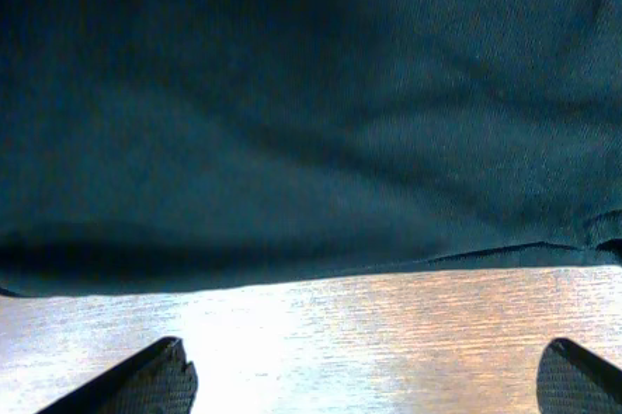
Q: What's the left/right, up/down, in/out move that gets the jaws onto the black fabric near 278,112 (inches)? No need to be exact.
A: left by 1 inch; up by 1 inch; forward by 4 inches
